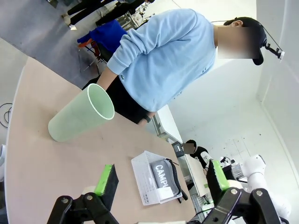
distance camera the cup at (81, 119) roughly 0.33 meters
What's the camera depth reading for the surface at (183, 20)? roughly 0.62 meters
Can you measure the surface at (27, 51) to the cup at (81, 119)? roughly 1.71 meters
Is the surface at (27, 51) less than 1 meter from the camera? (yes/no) no
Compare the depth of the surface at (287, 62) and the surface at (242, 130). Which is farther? the surface at (242, 130)
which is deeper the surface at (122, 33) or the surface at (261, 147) the surface at (261, 147)
